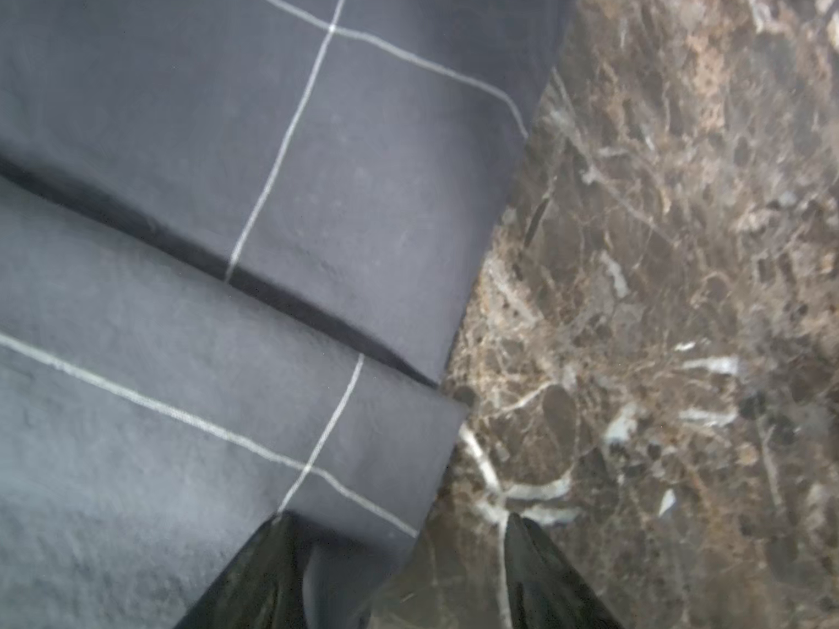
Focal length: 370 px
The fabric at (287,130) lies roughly 100 mm from the fingertips.
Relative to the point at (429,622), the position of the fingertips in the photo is higher.
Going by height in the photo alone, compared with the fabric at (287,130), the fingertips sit lower.
